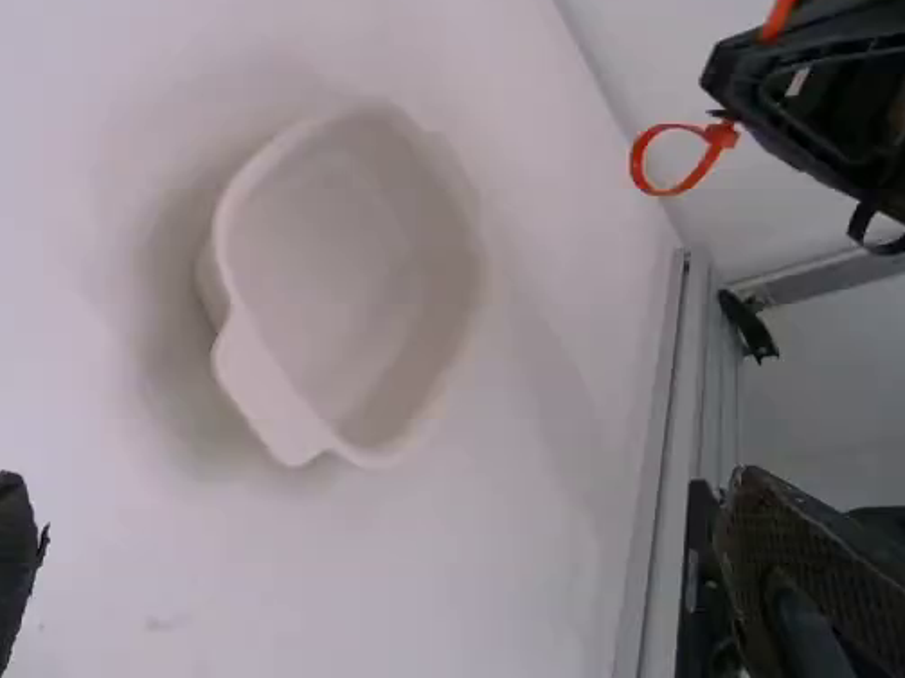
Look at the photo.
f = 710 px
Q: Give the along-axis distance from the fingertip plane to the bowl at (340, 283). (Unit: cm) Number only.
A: 25.4
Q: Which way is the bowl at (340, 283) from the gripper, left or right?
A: left
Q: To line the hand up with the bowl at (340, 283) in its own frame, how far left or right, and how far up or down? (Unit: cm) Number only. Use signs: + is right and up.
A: (-1.8, -10.4)
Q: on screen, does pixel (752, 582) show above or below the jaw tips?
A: below
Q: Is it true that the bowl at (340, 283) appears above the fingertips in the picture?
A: yes
